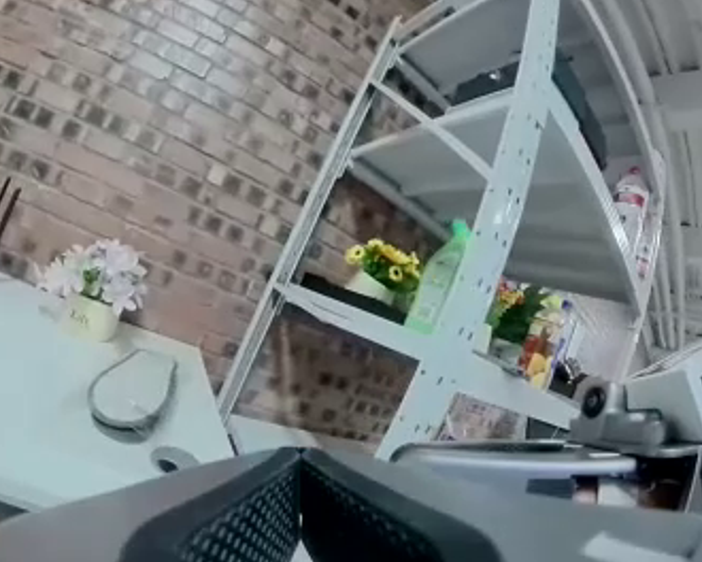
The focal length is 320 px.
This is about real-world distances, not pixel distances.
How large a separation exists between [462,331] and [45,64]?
3.472ft

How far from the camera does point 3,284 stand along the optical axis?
458 mm

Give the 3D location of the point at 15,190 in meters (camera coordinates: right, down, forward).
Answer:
(-0.672, -0.197, 0.428)

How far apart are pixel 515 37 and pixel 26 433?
1257mm

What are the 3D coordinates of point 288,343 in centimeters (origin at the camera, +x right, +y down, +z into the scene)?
(-18.8, 19.2, 94.8)

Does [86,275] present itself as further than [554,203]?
No

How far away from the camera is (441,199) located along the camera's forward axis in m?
0.96

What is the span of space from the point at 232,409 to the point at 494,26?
4.344 feet

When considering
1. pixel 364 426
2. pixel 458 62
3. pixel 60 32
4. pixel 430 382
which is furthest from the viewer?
pixel 364 426

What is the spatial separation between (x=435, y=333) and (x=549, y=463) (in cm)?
27.0

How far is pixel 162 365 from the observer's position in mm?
495

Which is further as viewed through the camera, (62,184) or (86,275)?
(62,184)

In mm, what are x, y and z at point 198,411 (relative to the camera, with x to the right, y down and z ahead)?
(-253, 225, 478)

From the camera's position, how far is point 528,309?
0.73 meters

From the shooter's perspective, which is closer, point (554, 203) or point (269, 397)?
point (554, 203)

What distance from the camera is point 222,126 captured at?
760mm

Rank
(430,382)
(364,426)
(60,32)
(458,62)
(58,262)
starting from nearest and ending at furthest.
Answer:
(430,382), (58,262), (60,32), (458,62), (364,426)

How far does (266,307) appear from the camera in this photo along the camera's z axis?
2.727 feet

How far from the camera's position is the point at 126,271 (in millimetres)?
505

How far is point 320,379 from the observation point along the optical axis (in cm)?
102.9

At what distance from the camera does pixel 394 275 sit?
2.486ft

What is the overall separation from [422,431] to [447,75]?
1103mm

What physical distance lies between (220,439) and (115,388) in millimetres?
175
